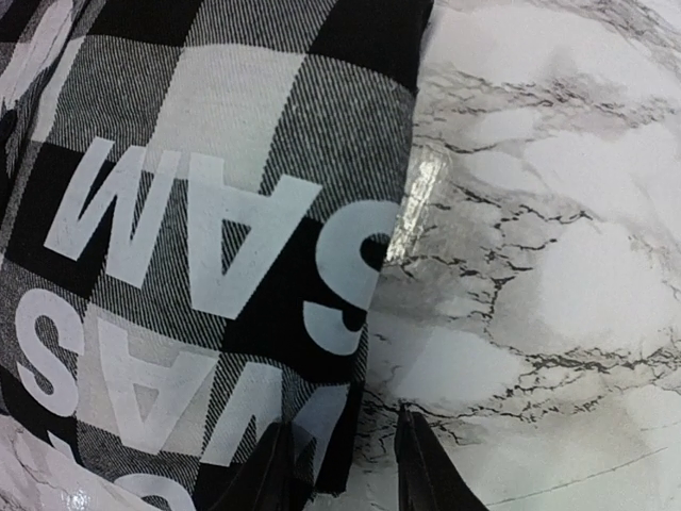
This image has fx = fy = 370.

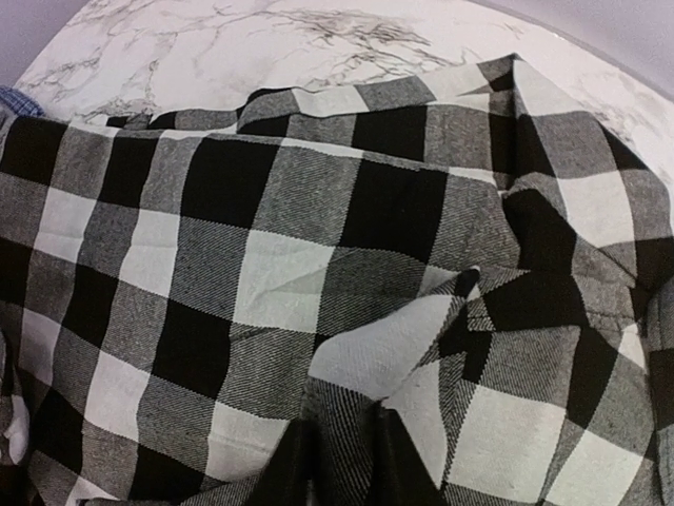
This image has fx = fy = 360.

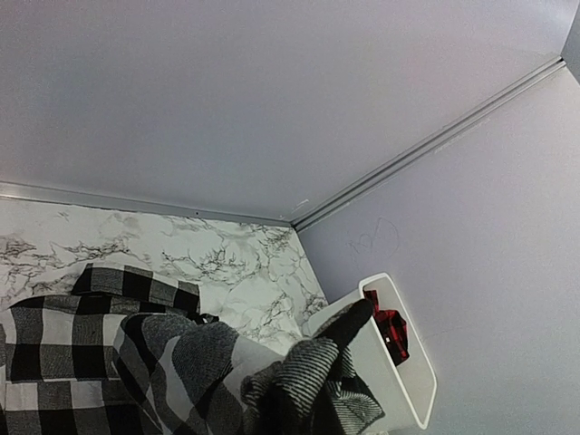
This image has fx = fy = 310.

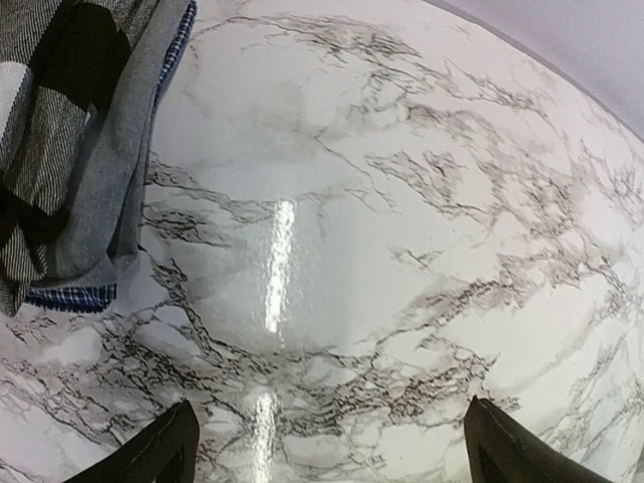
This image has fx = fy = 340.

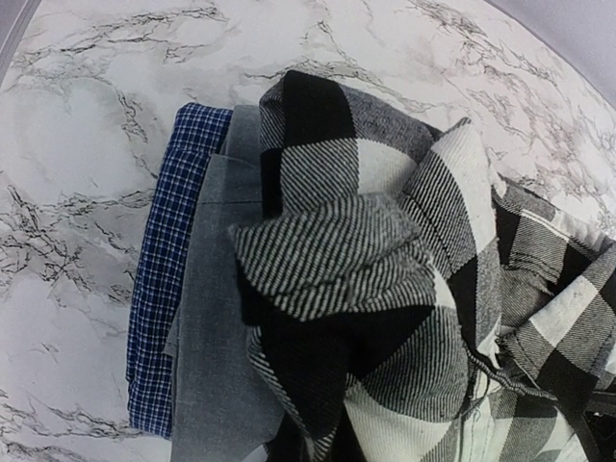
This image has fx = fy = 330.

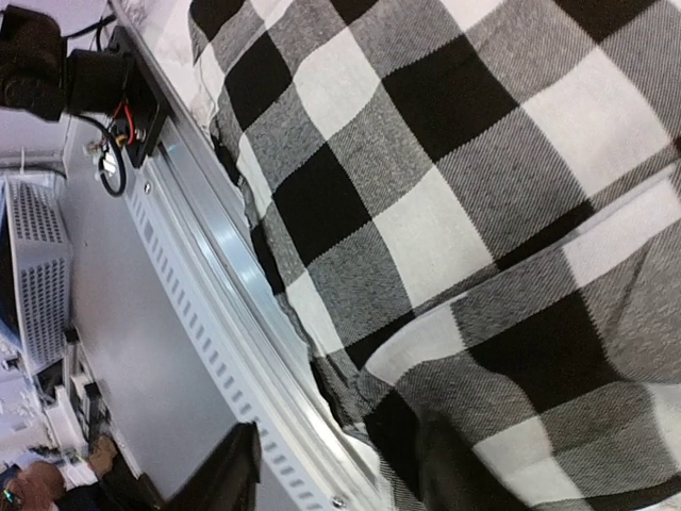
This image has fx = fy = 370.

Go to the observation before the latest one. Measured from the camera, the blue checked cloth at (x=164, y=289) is 16.6 cm away.
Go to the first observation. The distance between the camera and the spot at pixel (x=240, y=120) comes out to 8.3 cm.
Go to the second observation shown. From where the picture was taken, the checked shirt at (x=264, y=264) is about 14.8 cm away.
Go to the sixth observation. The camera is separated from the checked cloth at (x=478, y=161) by 12.0 cm.
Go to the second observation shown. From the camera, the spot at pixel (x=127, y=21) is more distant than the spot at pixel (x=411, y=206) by 13.2 cm.
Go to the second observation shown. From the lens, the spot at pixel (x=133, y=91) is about 22.9 cm away.
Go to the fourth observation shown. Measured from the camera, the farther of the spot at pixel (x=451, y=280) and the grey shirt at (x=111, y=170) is the spot at pixel (x=451, y=280).
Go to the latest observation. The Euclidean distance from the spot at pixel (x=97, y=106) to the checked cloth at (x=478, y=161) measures 32.2 cm.
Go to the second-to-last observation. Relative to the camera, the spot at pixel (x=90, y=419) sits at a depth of 16.9 cm.
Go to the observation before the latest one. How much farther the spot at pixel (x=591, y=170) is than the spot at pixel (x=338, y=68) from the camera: 11.0 cm.
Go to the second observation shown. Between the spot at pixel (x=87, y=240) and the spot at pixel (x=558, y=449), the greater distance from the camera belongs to the spot at pixel (x=87, y=240).
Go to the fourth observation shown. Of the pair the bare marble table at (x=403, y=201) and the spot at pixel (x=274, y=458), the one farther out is the bare marble table at (x=403, y=201).
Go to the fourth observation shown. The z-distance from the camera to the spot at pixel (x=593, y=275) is 25.8 cm.
